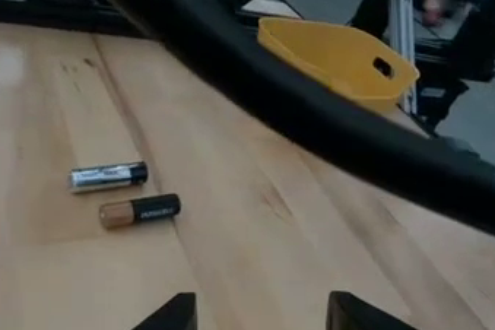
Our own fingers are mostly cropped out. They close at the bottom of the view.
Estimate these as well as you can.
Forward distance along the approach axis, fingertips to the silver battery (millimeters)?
189

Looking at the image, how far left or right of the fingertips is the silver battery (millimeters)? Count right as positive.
-72

